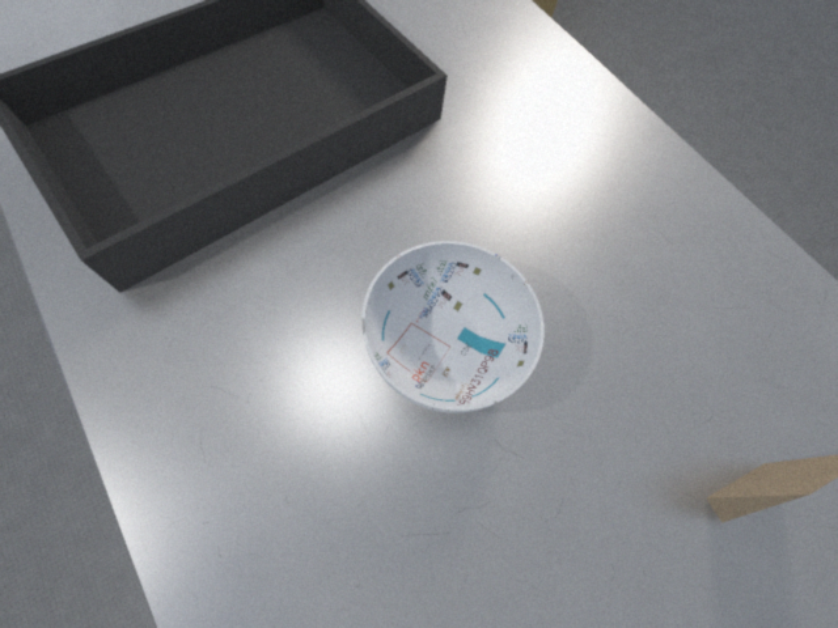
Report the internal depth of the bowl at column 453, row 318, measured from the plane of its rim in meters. 0.047 m
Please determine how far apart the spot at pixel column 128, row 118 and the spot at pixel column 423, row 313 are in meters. 0.308 m
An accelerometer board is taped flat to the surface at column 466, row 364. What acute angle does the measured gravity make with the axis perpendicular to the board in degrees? 1°
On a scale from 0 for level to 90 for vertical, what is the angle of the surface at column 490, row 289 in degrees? 56°
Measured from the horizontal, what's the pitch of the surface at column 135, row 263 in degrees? 90°
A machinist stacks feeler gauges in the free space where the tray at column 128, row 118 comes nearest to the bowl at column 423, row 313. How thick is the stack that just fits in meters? 0.118 m
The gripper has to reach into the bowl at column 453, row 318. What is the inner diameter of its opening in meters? 0.111 m
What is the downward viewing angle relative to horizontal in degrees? 66°
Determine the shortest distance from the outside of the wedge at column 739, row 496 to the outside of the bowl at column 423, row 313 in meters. 0.145 m
